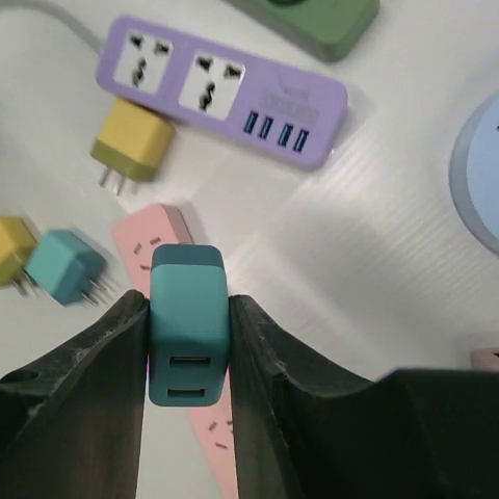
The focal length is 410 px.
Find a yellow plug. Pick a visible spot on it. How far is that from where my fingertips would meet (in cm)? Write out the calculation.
Where the fingertips would meet: pixel (190, 297), depth ≈ 14.9 cm
Yellow plug: pixel (131, 145), depth ≈ 26.9 cm
Ahead = object depth − fingertip depth = 26.9 − 14.9 = 12.0 cm
Right of the fingertips ≈ -4.1 cm
Down from the fingertips ≈ -8.5 cm
Straight-line distance = √(ahead² + right² + down²) = √(12.0² + (-4.1)² + (-8.5)²) = 15.3 cm
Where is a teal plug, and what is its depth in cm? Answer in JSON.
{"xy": [189, 327], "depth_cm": 12.4}
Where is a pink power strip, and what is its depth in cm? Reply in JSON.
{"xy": [212, 421], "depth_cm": 26.5}
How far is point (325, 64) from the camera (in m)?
0.250
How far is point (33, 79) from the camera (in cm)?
32.0
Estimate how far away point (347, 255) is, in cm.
25.6
